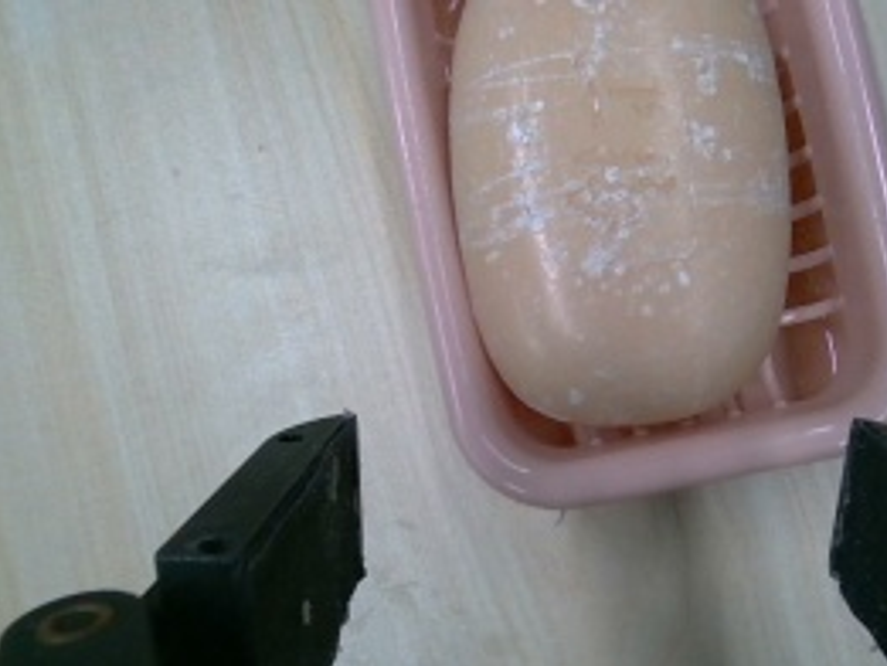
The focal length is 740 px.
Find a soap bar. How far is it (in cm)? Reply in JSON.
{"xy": [620, 137], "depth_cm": 12.0}
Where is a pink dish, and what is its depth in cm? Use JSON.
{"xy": [844, 365], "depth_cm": 13.5}
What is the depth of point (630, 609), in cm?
16.0
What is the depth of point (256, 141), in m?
0.17
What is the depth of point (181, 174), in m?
0.17
